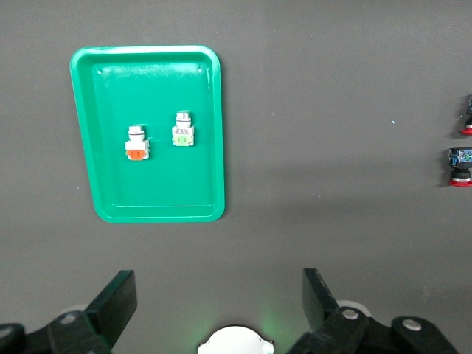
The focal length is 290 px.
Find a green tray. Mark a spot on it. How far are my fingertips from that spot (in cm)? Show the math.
Where the fingertips would meet: pixel (220, 288), depth ≈ 16.4 cm
Green tray: pixel (127, 86), depth ≈ 53.4 cm
Forward = object depth - fingertip depth = 53.4 - 16.4 = 37.0 cm
Right of the fingertips ≈ -19.8 cm
Down from the fingertips ≈ -23.8 cm
Distance = √(forward² + right² + down²) = √(37.0² + (-19.8)² + (-23.8)²) = 48.2 cm
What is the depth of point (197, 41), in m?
0.511
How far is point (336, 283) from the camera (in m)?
0.661
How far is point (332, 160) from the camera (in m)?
0.574
